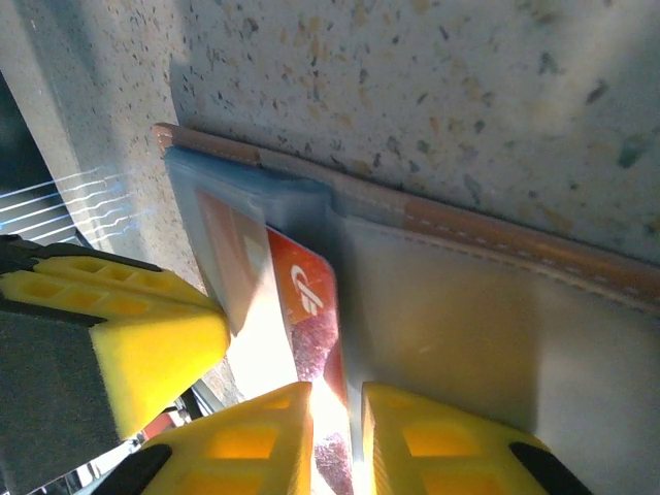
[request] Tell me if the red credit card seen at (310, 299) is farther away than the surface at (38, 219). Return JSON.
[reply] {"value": false}
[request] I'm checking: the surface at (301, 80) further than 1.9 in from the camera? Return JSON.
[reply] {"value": true}
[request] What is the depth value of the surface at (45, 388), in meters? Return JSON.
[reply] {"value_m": 0.10}
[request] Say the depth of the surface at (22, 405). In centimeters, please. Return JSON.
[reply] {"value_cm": 10}
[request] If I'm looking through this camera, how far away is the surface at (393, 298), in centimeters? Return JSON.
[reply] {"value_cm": 8}
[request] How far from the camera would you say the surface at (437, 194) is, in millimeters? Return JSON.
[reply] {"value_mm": 63}
